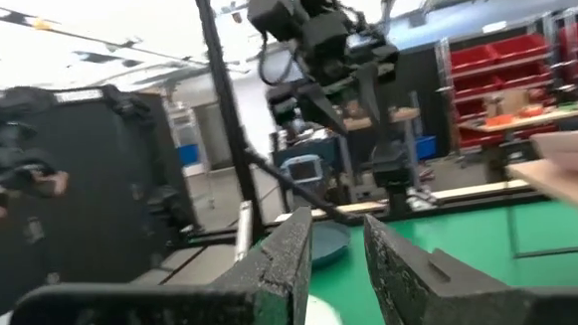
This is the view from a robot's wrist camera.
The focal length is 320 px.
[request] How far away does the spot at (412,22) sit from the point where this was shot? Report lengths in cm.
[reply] That's 445.5 centimeters.
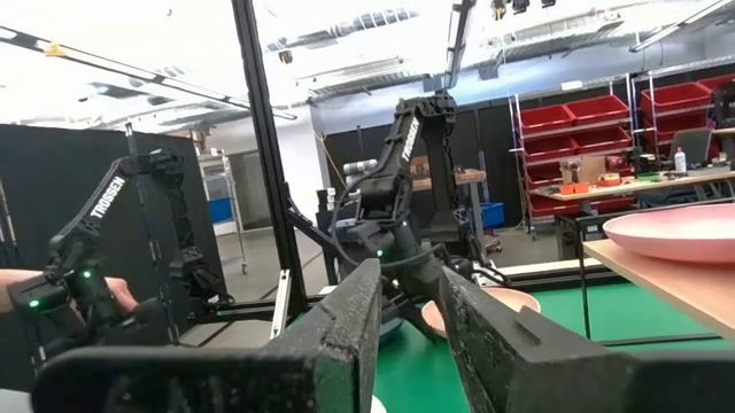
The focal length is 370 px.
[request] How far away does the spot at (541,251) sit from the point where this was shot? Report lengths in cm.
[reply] That's 334.4 centimeters.
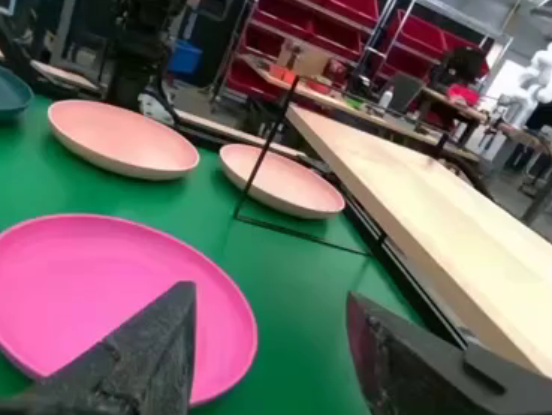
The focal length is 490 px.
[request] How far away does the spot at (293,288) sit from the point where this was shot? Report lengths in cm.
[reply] That's 48.1 centimeters.
